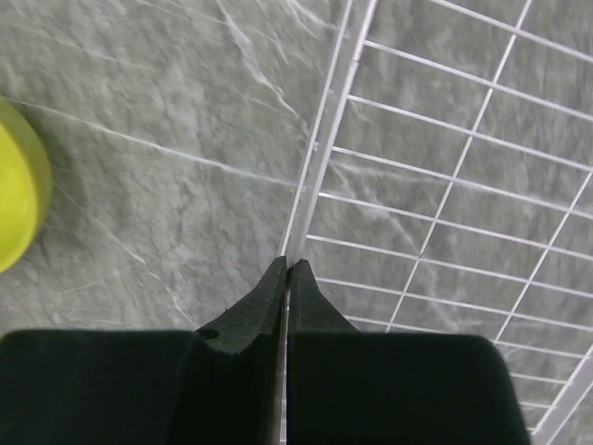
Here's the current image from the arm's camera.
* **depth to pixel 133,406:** 3.0 cm
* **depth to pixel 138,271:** 25.8 cm
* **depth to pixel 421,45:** 21.9 cm
